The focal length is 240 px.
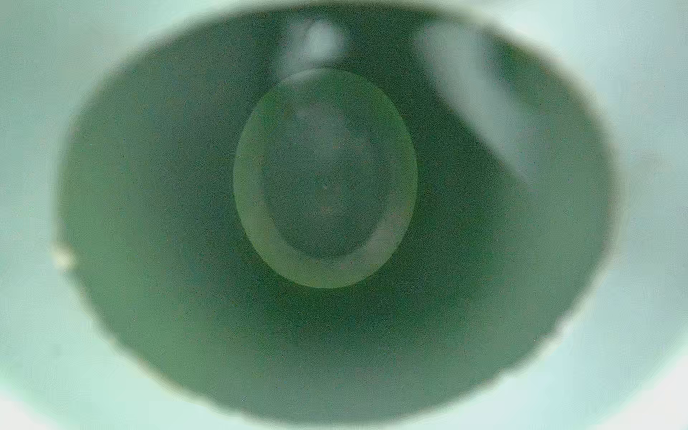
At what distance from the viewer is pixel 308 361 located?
8.3 cm

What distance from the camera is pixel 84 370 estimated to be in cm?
3.3

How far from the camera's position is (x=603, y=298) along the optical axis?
0.124 ft

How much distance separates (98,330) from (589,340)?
2.94 inches

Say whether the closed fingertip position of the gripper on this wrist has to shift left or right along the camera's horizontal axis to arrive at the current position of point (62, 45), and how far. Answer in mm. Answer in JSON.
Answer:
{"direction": "left", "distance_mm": 42}

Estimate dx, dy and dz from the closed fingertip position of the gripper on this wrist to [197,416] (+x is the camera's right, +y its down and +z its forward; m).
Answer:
(-0.027, -0.015, -0.050)

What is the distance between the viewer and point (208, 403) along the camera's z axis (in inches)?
1.89

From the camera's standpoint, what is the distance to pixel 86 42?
3.8cm

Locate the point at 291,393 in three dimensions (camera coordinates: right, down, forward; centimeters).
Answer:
(-1.2, 4.5, 6.6)

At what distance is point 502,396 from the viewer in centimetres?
4.1

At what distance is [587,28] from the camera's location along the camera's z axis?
0.120 ft

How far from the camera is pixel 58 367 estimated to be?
0.032 m

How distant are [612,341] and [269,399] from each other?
68 millimetres

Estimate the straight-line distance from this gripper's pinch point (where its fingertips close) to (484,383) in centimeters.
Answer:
6.1

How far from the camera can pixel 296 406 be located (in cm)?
6.1

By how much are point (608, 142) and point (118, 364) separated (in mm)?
85

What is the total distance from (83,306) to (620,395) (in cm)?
8.3

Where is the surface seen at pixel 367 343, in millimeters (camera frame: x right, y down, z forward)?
(12, 49, 98)

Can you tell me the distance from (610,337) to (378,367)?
57 mm

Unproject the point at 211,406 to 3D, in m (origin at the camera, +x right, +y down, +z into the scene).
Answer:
(-0.025, 0.036, 0.048)

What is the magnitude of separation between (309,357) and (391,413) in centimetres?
3.4
